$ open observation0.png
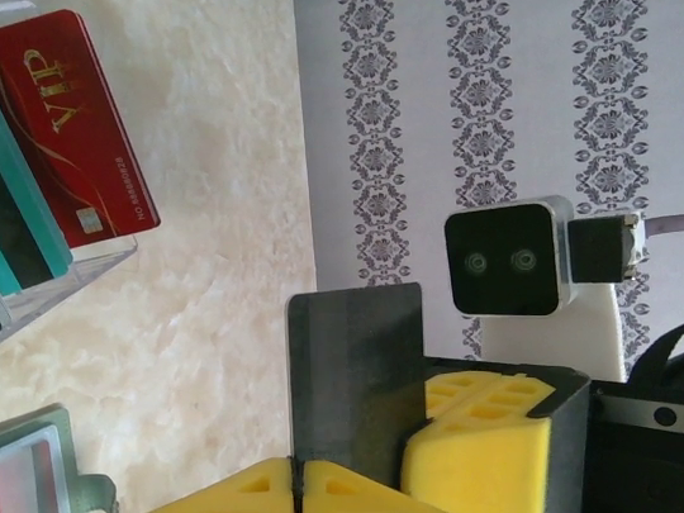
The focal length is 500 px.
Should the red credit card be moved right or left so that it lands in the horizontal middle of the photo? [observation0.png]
right

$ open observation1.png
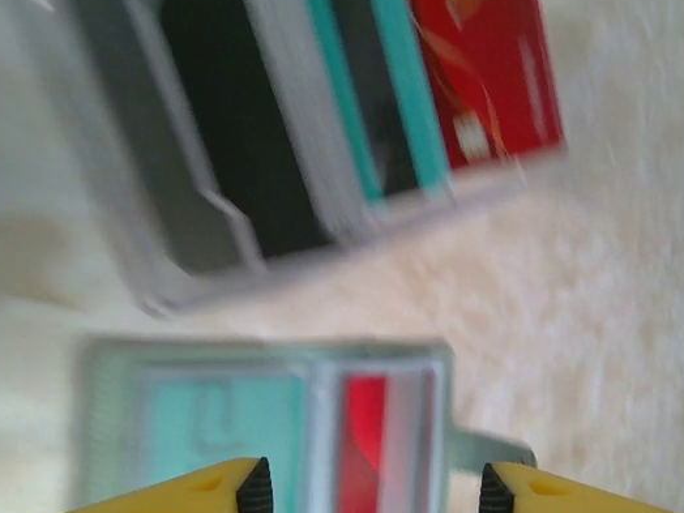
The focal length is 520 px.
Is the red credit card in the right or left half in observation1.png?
right

